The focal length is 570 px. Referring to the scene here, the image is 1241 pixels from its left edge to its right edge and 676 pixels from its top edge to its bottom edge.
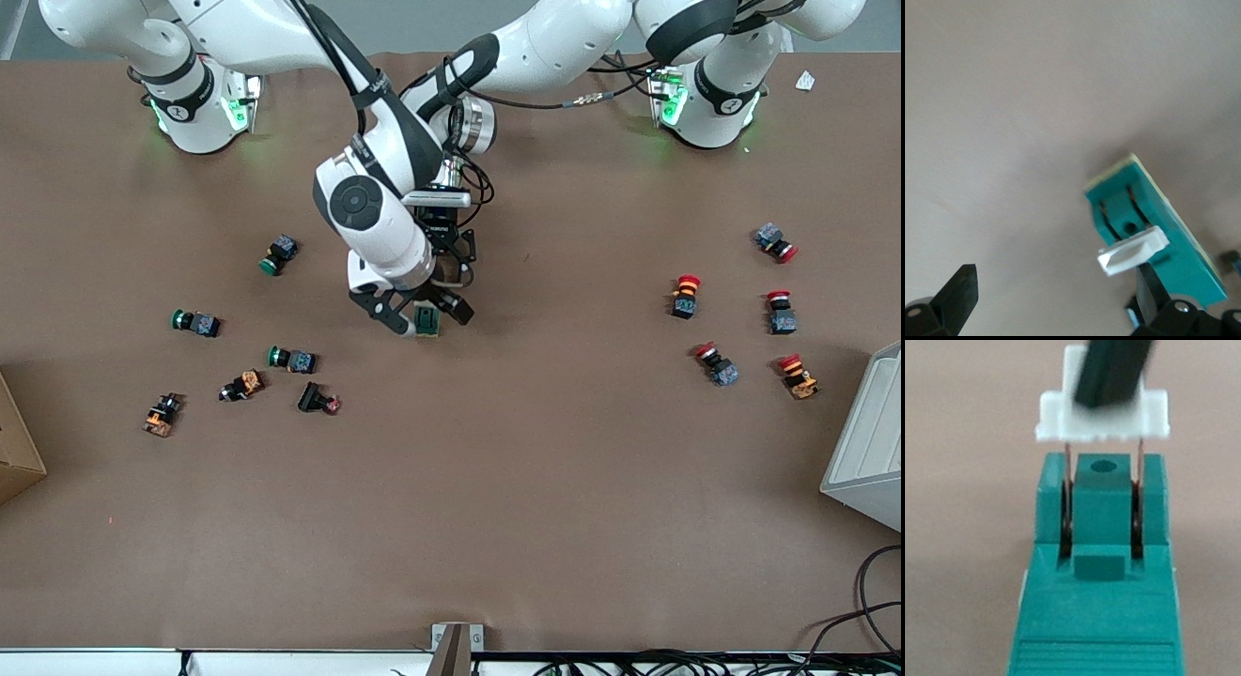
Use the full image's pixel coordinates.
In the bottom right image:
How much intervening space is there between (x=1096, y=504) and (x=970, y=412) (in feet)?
0.684

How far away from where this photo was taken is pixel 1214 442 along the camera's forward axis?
321 mm

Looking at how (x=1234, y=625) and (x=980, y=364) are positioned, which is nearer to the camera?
(x=1234, y=625)

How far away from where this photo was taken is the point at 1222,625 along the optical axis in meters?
0.193

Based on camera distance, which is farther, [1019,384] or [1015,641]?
[1019,384]

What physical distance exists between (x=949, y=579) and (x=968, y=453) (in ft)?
0.361

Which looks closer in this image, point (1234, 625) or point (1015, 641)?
point (1015, 641)

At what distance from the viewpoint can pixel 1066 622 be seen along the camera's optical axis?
0.495 ft

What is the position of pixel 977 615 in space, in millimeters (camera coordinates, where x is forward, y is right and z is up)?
(201, -33, -38)

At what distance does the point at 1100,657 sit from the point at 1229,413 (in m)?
0.256

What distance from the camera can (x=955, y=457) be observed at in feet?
1.012

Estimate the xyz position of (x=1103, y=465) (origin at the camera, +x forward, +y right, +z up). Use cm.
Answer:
(19.3, 1.1, 1.4)

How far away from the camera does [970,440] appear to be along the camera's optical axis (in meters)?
0.327

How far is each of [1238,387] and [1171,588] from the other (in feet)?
0.909

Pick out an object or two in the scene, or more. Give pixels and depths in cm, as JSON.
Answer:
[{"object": "load switch", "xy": [1093, 664], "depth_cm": 13.8}]

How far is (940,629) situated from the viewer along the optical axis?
0.195 metres

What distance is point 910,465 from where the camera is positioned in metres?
0.302

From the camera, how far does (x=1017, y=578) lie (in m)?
0.218
